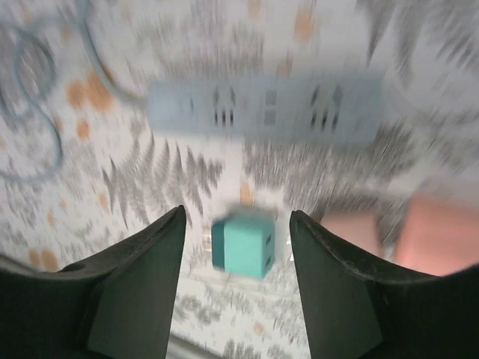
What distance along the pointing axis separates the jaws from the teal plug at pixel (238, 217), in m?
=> ~0.053 m.
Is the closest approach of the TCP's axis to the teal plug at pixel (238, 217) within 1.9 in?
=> Nope.
